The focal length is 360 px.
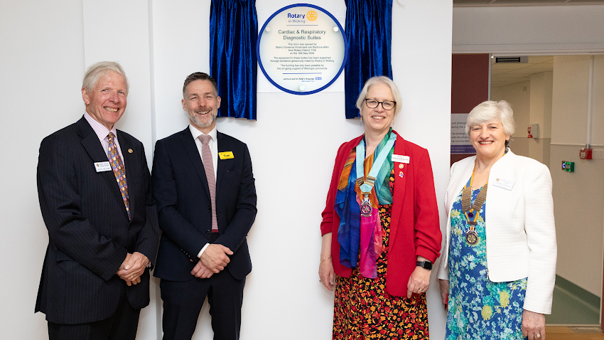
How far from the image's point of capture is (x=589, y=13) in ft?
11.6

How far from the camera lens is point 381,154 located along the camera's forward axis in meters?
2.08

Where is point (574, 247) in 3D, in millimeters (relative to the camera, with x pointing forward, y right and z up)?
(4336, 3275, -935)

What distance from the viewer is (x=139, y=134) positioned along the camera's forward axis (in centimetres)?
247

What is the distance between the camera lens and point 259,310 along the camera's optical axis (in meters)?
2.62

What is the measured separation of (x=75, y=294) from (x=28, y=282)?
1.10 metres

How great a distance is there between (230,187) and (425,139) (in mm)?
1406

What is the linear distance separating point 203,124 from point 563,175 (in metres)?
4.61

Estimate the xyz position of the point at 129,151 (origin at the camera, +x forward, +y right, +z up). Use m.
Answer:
(2.07, -0.99, 0.11)

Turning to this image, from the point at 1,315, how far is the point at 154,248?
56.6 inches

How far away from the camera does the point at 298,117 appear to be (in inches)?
102

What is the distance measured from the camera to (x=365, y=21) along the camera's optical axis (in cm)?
251

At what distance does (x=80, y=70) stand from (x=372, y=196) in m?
2.16

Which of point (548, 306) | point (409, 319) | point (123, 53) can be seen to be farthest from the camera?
point (123, 53)

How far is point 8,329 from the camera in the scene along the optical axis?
8.27 feet

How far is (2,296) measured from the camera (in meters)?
2.51

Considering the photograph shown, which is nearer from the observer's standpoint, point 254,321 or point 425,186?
point 425,186

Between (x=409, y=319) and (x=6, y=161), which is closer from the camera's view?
(x=409, y=319)

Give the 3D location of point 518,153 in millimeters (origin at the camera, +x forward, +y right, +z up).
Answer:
(6938, 4161, 321)

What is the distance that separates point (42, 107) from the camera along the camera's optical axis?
2482 mm

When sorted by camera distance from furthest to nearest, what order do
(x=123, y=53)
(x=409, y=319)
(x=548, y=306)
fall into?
(x=123, y=53), (x=409, y=319), (x=548, y=306)

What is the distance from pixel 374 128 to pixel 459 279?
955mm
